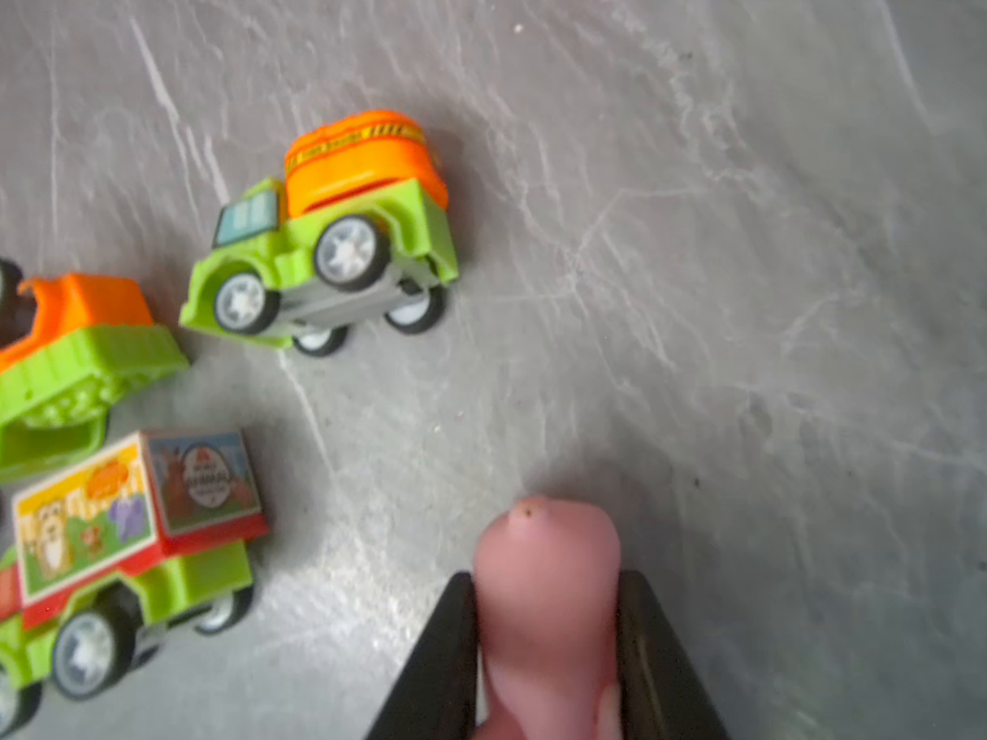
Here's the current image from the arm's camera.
Along the camera's viewing axis, the small pink pig near (546,626) is 8 centimetres out.
